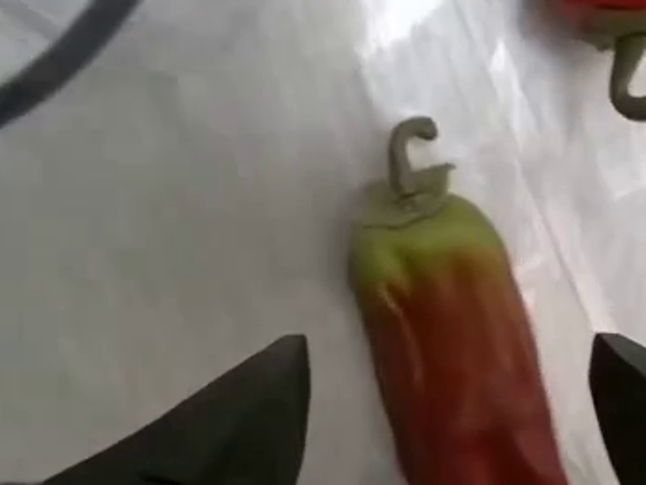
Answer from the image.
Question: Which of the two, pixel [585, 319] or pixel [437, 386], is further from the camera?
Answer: pixel [585, 319]

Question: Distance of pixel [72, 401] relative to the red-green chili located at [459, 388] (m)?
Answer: 0.099 m

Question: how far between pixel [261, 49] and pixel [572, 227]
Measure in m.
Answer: 0.094 m

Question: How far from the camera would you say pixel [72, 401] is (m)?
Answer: 0.162 m

